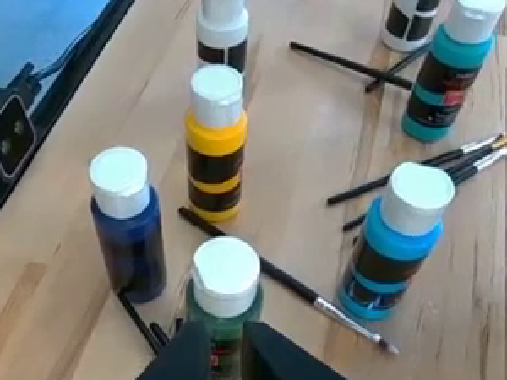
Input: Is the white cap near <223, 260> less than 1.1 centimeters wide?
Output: No
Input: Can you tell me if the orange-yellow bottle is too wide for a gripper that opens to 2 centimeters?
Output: Yes
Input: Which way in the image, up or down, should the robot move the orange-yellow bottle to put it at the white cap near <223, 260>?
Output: Down
